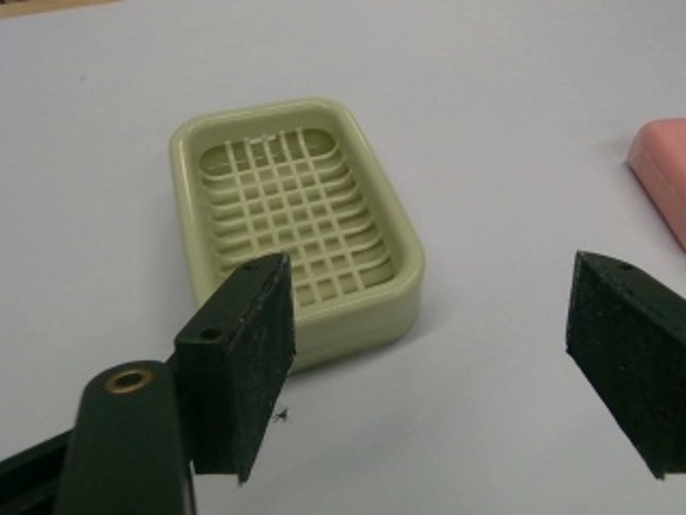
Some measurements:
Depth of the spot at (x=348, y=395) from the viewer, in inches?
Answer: I'd say 6.9 inches.
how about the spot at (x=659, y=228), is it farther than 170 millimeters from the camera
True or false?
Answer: True.
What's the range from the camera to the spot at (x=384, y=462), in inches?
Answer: About 6.4 inches from the camera.
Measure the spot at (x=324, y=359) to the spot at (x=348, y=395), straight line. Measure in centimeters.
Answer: Somewhere around 1.7 centimeters.
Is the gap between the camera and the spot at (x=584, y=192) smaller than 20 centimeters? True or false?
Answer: False.
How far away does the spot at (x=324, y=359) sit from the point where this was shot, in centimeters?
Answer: I'd say 18.2 centimeters.
